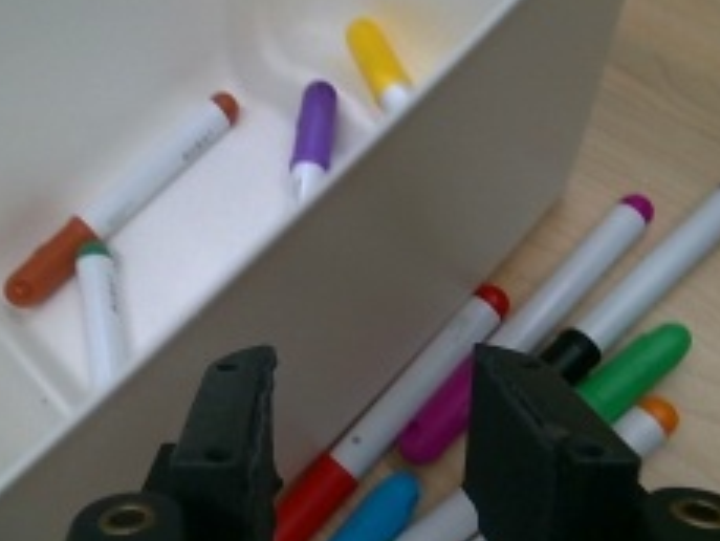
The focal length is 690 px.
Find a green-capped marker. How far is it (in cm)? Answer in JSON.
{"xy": [627, 369], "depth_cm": 23.2}
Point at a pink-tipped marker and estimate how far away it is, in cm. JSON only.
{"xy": [592, 259], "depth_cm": 25.1}
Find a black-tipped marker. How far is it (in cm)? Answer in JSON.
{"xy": [680, 256], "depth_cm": 24.5}
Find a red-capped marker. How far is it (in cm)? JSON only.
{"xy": [388, 426], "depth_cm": 24.3}
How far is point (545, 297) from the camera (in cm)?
24.8
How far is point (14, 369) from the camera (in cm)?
28.4
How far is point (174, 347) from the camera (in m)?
0.12
